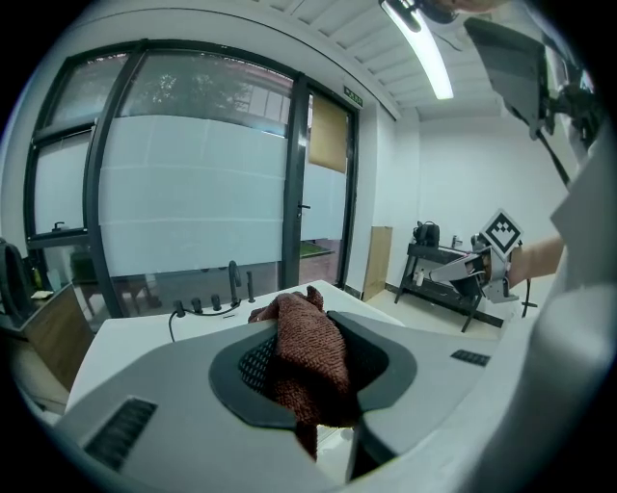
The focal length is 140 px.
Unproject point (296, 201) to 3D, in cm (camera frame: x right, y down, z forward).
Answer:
(-12.8, -40.7, 131.7)

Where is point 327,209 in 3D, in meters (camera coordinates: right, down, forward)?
(0.189, -0.402, 1.585)

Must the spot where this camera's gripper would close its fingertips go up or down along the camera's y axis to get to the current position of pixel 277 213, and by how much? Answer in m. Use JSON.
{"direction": "up", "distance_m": 0.346}

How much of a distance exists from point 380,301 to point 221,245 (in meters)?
1.95

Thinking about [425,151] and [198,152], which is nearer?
[198,152]

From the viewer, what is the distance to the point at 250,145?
3.317 feet

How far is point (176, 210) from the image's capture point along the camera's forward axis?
0.82 metres

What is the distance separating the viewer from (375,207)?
1.59 m

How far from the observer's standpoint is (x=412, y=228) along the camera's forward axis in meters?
1.75

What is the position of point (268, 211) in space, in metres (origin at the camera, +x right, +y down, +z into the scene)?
(-0.366, -0.300, 1.234)

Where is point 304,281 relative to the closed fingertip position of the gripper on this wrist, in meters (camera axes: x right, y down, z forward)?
(-0.077, 0.360, 1.520)

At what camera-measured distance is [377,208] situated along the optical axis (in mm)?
1617

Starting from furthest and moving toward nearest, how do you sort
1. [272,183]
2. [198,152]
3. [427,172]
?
[427,172] → [272,183] → [198,152]

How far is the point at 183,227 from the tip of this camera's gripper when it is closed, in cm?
121.5

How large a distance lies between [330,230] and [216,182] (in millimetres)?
1231

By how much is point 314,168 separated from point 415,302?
2.15m

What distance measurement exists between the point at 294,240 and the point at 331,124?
135.4 centimetres

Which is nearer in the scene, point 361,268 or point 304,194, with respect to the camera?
point 304,194

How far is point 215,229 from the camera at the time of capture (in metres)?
1.01

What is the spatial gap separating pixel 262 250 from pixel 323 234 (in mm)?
698

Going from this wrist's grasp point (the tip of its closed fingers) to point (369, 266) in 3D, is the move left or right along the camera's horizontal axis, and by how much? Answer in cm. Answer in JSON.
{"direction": "right", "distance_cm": 72.3}

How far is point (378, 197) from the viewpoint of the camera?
159.5 cm

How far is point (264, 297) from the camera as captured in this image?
2.726 feet

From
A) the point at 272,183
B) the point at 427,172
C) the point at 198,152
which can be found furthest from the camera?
the point at 427,172

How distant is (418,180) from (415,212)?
44.4 centimetres

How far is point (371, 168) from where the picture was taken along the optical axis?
5.064 ft

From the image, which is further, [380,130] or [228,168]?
[380,130]
